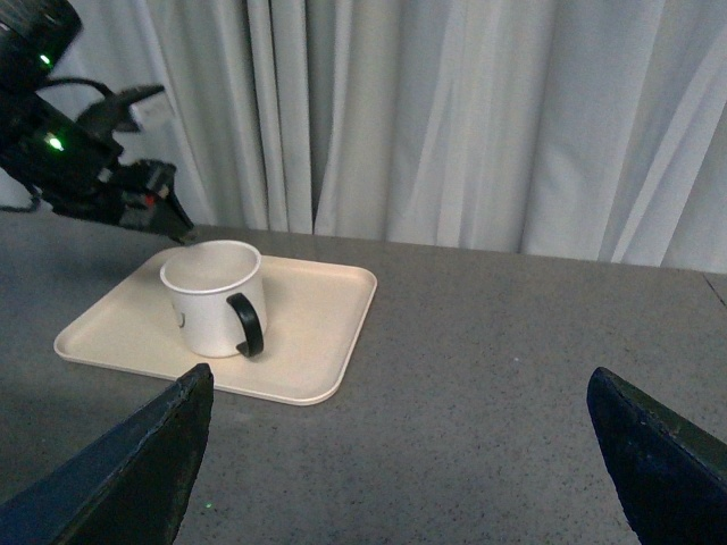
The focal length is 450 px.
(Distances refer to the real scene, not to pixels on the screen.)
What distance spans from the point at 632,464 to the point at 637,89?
498 millimetres

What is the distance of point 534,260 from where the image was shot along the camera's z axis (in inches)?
24.72

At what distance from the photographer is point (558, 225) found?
586 millimetres

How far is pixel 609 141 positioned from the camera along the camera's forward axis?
1.642ft

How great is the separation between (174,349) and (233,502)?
19.6 centimetres

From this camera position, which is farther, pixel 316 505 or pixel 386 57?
pixel 386 57

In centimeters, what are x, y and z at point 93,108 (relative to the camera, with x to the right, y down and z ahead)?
(-22.1, -13.9, 36.7)

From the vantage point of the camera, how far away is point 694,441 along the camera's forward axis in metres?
0.074

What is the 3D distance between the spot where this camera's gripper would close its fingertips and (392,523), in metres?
0.261

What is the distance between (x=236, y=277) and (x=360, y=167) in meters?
0.254

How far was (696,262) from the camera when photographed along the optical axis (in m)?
0.580

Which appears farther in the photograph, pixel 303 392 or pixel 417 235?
pixel 417 235

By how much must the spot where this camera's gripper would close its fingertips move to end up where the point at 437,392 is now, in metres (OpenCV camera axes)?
(0.061, 0.083, 0.318)

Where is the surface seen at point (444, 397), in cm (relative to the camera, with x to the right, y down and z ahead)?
(7.4, 11.0, 41.3)

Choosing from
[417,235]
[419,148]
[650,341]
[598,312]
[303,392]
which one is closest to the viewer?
[303,392]

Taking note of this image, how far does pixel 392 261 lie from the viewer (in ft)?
2.060

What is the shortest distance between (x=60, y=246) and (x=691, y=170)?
33.04 inches

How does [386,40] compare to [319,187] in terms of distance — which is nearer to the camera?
[386,40]

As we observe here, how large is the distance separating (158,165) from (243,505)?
11.28 inches

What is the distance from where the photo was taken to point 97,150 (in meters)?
0.365

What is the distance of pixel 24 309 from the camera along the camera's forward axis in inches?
20.92

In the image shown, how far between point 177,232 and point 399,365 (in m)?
0.252

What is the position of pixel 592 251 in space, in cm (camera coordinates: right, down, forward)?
(30.3, -3.5, 59.8)

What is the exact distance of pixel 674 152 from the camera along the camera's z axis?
19.61 inches

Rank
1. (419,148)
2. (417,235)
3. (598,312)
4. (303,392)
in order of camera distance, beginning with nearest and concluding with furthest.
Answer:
(303,392) → (598,312) → (419,148) → (417,235)

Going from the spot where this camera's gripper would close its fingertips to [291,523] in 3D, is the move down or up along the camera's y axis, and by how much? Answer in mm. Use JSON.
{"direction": "down", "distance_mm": 150}

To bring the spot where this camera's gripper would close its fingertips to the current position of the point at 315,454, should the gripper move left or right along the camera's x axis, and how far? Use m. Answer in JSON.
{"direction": "left", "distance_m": 0.047}
